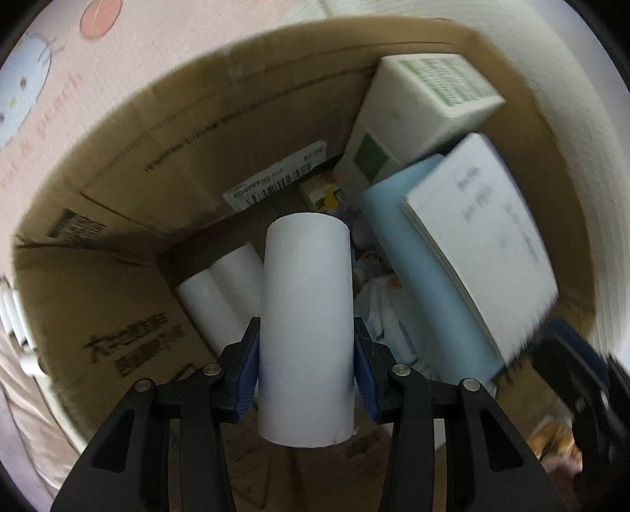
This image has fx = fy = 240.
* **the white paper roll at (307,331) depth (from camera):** 9 cm
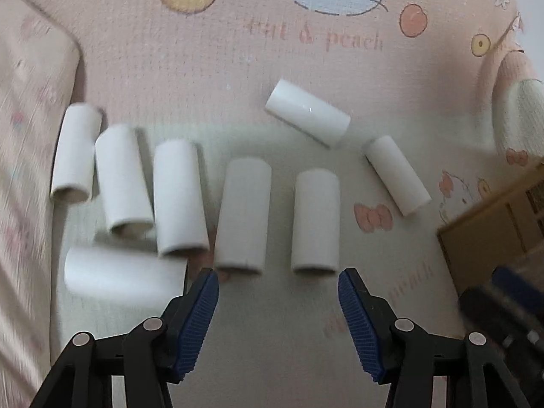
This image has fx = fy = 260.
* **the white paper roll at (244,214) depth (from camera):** 21 cm
